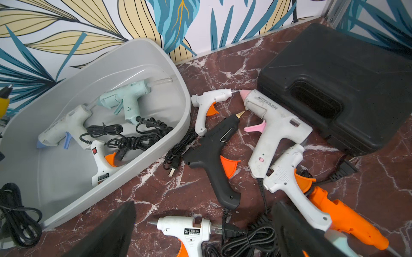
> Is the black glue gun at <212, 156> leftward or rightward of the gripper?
right
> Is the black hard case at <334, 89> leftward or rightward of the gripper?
right
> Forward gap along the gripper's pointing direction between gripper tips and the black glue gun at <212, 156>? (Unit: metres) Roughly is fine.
about 0.18 m
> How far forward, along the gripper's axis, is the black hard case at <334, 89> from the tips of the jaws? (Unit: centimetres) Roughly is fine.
about 20 cm
